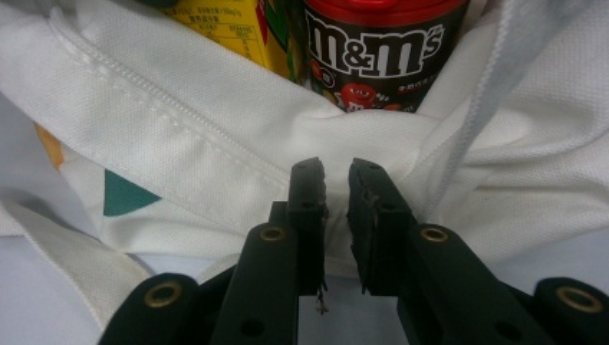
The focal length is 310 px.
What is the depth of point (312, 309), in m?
0.11
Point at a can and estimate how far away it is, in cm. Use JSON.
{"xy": [379, 40], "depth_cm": 10.6}
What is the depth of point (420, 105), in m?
0.13
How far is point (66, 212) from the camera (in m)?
0.14
